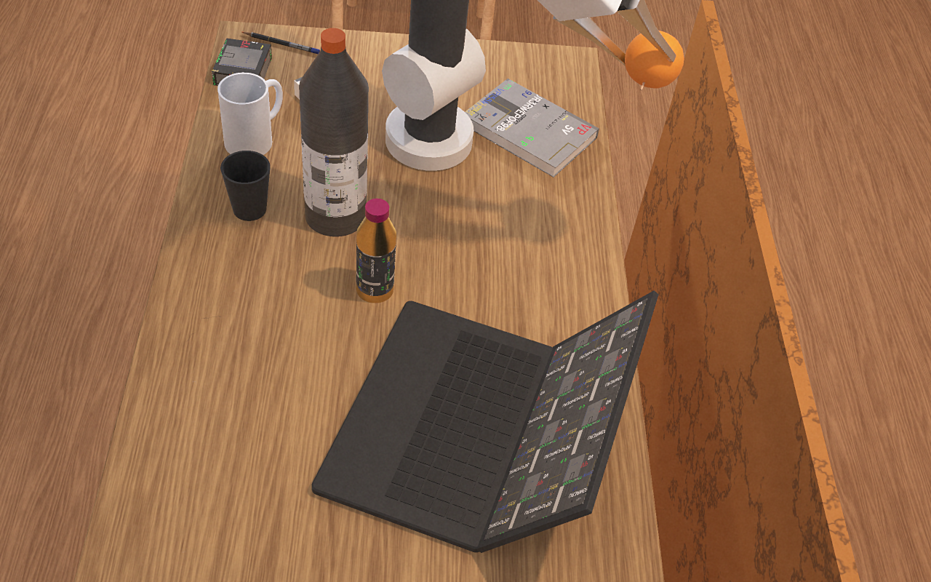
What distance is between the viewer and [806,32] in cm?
318.6

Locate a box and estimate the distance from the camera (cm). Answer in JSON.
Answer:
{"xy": [241, 59], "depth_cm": 167.7}

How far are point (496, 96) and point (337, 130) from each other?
1.379 ft

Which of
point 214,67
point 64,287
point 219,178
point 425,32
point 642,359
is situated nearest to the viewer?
point 425,32

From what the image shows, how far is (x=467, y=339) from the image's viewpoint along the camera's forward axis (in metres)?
1.371

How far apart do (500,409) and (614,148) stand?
1596 mm

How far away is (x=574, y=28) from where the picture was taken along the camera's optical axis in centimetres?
122.6

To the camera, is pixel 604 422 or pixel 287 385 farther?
pixel 287 385

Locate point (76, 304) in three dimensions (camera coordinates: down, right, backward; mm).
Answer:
(29, -848, -2290)

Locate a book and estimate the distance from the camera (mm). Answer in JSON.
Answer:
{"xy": [531, 127], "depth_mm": 1641}

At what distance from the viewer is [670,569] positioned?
1748mm

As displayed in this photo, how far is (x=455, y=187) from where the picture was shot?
1571 mm

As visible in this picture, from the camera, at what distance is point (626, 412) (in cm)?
133.4

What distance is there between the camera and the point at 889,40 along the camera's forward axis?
3.196 m

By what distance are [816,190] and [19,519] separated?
2.024m

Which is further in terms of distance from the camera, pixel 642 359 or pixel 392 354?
pixel 642 359

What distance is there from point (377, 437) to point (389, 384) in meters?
0.079

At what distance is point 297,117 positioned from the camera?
1.642m

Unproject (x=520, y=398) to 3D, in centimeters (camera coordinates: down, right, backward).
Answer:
(13.4, 6.9, -131.8)
